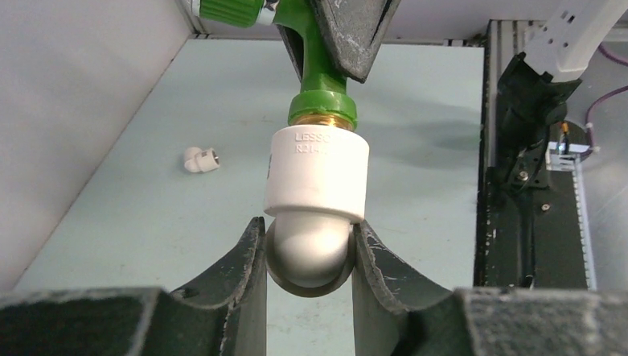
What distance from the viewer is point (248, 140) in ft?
2.185

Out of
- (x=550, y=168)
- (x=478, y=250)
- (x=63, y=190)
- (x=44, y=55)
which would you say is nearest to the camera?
(x=478, y=250)

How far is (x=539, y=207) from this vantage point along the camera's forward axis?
485 millimetres

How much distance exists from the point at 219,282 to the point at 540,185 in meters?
0.549

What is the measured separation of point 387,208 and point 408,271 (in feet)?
1.501

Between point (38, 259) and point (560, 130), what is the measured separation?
90.1 cm

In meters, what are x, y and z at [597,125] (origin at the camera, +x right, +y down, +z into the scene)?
(0.460, -0.085, 0.545)

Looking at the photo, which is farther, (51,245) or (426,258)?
(51,245)

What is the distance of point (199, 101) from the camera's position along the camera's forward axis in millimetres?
756

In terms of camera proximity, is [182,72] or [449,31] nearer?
[449,31]

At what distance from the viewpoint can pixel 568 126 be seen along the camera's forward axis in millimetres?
549

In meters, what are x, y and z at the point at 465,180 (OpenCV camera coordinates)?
(0.238, 0.005, 0.537)

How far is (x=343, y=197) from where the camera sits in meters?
0.118

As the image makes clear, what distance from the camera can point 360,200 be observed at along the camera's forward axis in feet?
0.404

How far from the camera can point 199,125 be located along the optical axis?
2.338 ft

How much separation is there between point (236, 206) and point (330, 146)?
0.489m

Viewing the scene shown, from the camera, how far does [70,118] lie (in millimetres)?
650

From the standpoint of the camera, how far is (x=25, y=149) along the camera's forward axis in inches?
22.98

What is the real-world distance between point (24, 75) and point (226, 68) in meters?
0.366

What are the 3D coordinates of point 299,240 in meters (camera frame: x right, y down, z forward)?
(-0.005, 0.021, 0.116)

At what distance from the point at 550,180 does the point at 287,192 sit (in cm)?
52.9

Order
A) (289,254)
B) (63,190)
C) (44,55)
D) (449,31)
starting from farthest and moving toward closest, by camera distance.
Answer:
1. (449,31)
2. (63,190)
3. (44,55)
4. (289,254)

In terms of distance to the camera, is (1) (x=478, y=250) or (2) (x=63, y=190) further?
(2) (x=63, y=190)
